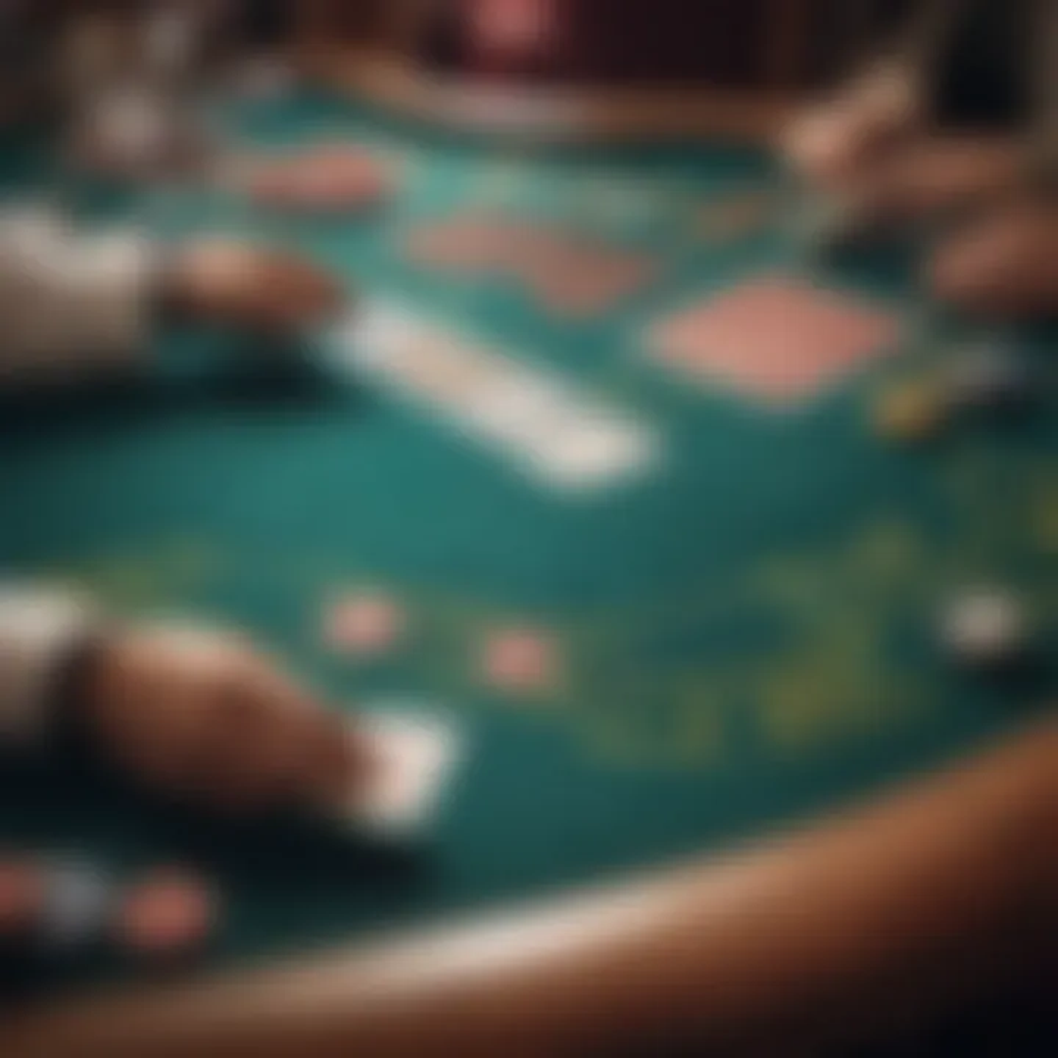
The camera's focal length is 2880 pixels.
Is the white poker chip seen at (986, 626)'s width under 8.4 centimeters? yes
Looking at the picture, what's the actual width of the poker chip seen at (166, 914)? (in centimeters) approx. 4.3 centimeters
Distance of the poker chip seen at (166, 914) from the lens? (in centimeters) approx. 116.9 centimeters
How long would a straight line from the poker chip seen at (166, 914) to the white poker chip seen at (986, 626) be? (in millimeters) approx. 407 millimeters
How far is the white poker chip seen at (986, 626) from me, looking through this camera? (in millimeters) approx. 1327 millimeters
